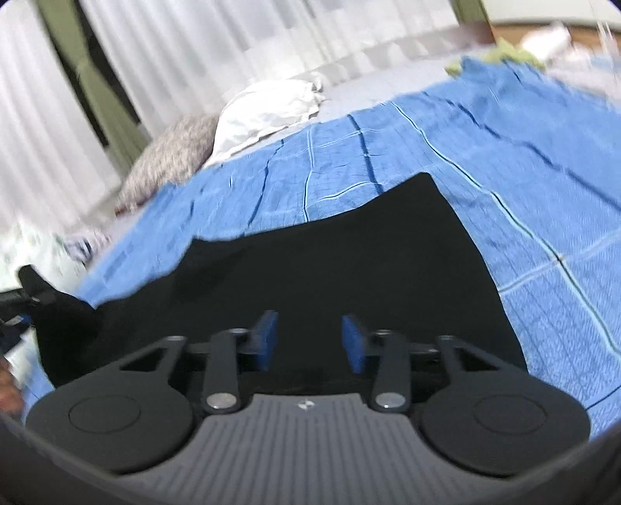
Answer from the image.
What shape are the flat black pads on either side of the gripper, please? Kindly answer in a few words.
Round, like discs
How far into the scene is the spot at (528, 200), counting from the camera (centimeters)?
Somewhere near 21.3cm.
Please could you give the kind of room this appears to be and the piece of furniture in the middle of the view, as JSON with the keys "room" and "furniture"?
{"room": "bedroom", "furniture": "bed"}
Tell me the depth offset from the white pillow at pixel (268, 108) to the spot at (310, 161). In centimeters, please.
That's about -46.8cm.
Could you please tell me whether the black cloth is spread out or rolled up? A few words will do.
Spread out
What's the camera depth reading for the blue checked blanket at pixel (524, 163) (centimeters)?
Its depth is about 25.2cm.
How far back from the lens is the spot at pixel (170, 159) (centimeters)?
107.5cm.
